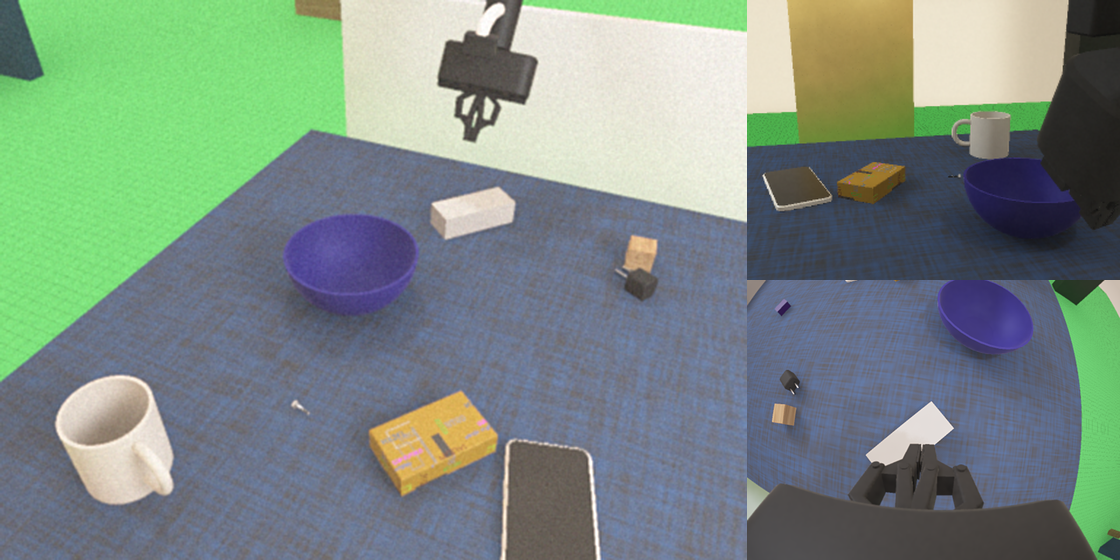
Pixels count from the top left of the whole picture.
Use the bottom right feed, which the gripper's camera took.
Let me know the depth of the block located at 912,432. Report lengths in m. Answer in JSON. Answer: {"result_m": 0.194}
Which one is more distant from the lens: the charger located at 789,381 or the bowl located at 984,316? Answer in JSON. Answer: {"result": "bowl"}
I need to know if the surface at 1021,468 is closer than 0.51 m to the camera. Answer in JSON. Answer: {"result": true}
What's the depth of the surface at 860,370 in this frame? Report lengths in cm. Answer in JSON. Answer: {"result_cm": 22.9}
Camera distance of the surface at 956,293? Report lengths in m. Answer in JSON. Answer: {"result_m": 0.222}
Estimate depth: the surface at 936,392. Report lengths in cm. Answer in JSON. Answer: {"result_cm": 23.5}
